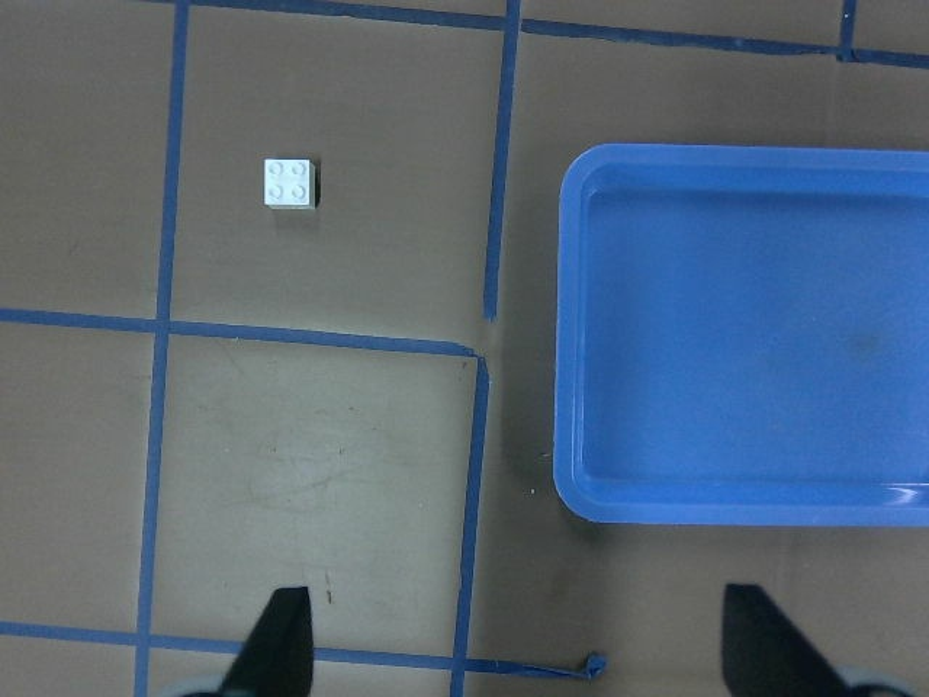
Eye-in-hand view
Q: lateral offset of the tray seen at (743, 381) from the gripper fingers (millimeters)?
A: right by 192
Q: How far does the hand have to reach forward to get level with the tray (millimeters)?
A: 349
